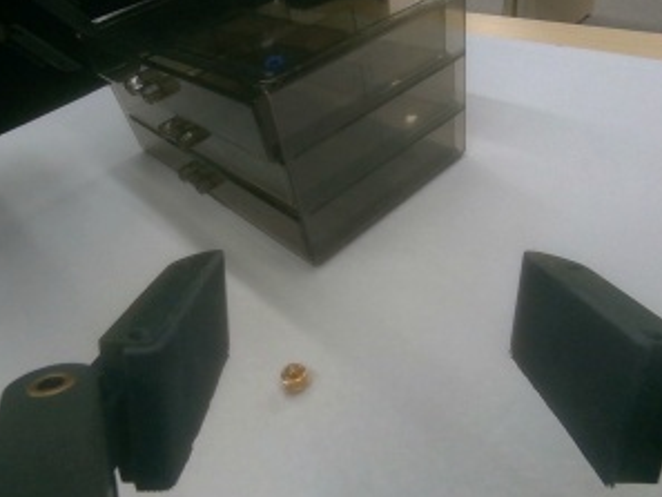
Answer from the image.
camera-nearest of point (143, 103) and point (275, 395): point (275, 395)
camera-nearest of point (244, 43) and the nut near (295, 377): nut near (295, 377)
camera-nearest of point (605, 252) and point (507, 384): point (507, 384)
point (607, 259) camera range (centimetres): 24
